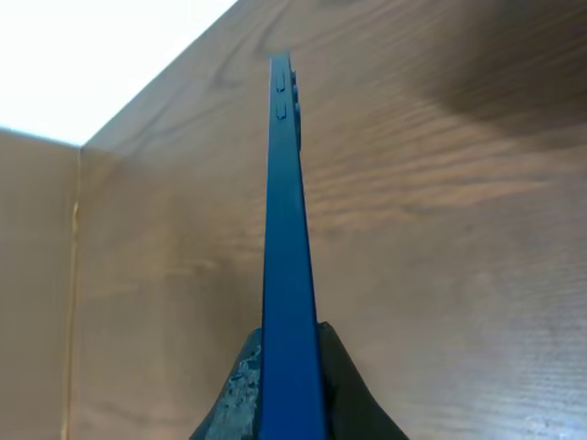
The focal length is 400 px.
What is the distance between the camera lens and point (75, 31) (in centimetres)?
55.9

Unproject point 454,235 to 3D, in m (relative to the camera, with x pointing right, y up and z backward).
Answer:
(0.120, -0.011, -0.300)

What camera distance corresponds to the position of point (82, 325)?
2.552 ft

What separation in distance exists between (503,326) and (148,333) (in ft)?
1.62

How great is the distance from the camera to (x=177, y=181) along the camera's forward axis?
1.944ft

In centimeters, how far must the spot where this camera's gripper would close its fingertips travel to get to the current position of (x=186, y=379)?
46.6

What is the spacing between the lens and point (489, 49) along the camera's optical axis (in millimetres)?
299

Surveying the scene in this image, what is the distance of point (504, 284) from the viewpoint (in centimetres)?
27.2

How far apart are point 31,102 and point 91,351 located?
48.0 cm

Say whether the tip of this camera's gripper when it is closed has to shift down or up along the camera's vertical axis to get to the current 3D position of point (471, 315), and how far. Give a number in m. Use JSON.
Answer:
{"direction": "down", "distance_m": 0.034}

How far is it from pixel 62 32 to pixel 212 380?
53.0 centimetres

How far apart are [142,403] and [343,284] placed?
0.41m

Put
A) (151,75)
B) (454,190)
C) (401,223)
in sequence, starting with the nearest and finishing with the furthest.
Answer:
(454,190) < (401,223) < (151,75)

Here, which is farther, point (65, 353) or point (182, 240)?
point (65, 353)

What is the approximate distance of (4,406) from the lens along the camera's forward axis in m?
0.69

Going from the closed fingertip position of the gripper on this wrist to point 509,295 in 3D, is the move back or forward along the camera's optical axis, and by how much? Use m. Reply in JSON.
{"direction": "forward", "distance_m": 0.173}

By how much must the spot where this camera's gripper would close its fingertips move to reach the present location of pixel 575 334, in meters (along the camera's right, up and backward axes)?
(0.172, -0.034, -0.146)

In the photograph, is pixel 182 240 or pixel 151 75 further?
pixel 151 75

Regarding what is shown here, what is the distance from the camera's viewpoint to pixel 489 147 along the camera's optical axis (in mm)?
291

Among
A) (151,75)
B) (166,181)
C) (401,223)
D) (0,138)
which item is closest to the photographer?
(401,223)

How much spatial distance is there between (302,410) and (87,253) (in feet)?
2.85

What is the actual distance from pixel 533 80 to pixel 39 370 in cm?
89.3

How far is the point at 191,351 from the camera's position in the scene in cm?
50.9

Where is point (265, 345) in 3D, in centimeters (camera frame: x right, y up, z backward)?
(-0.5, -2.3, -7.1)

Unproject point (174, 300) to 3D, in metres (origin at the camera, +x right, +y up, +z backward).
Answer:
(-0.169, -0.113, -0.555)

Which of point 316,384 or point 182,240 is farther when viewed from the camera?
point 182,240

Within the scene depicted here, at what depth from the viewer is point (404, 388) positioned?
1.016ft
